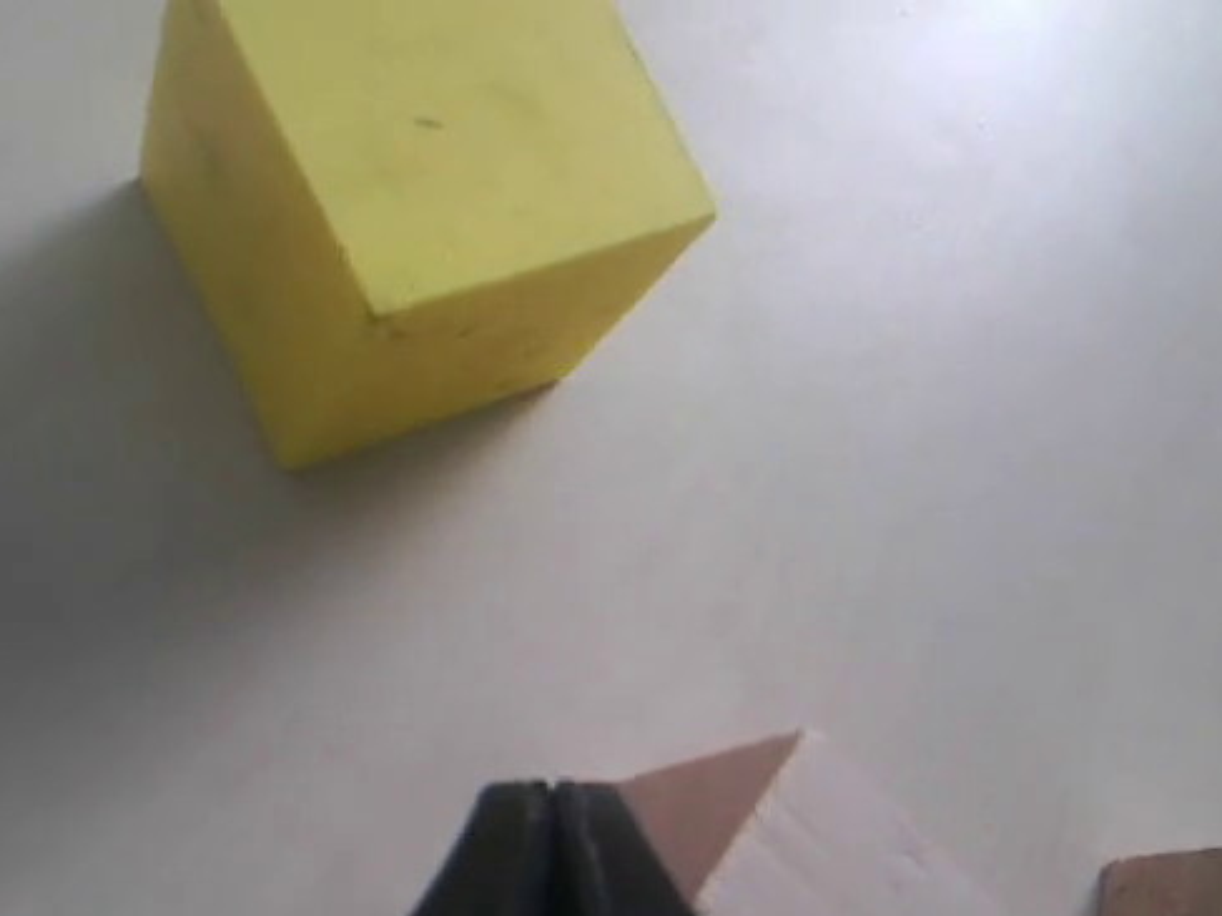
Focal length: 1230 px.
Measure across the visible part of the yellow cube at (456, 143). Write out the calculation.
Actual size ≈ 7.8 cm
Endpoints: (194, 274), (632, 56)
Apparent size = sqrt((632 - 194)^2 + (274 - 56)^2) = 489 px
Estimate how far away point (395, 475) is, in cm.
21.4
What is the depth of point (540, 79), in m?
0.176
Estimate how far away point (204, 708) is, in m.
0.189
